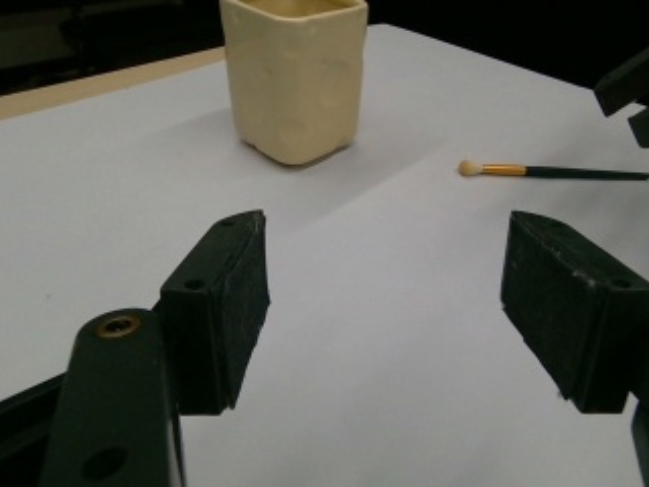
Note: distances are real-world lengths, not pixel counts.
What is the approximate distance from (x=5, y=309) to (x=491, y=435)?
0.817ft

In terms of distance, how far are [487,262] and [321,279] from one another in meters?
0.10

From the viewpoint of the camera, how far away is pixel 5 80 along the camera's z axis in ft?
5.40

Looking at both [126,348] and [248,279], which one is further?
[248,279]

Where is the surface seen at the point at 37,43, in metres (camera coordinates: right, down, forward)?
(-0.915, -0.641, 1.474)

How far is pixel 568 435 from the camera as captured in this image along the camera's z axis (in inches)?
7.40

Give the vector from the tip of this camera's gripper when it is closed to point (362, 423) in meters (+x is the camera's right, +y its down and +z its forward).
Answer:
(-0.001, 0.072, 0.081)

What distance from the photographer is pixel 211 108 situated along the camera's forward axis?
0.42 m

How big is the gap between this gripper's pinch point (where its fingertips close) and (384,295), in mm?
139

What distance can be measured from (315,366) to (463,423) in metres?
0.07

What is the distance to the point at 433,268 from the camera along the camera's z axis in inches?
10.41

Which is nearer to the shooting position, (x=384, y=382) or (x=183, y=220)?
(x=384, y=382)

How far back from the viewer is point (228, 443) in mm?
187

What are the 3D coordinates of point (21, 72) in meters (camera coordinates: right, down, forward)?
(-1.078, -0.613, 1.647)

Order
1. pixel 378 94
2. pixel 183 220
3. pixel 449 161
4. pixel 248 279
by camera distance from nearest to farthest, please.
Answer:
pixel 248 279 < pixel 183 220 < pixel 449 161 < pixel 378 94

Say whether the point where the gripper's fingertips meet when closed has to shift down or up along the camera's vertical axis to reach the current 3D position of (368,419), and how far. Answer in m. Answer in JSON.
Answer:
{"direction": "down", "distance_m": 0.070}

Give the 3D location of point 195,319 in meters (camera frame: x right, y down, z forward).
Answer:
(-0.022, 0.013, 0.076)

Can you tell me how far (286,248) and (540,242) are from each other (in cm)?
20.0

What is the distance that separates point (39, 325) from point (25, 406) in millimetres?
192

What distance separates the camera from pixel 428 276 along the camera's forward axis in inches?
10.22

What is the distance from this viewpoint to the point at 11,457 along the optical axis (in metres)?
0.06

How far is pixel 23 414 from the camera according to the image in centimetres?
6.8

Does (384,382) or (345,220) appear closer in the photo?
(384,382)

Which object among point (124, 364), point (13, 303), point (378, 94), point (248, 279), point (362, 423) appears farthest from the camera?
point (378, 94)

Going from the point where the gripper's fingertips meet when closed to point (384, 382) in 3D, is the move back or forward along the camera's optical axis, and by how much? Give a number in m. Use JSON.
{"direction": "forward", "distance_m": 0.096}

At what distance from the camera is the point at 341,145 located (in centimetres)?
35.3

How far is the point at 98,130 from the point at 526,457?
38.8cm
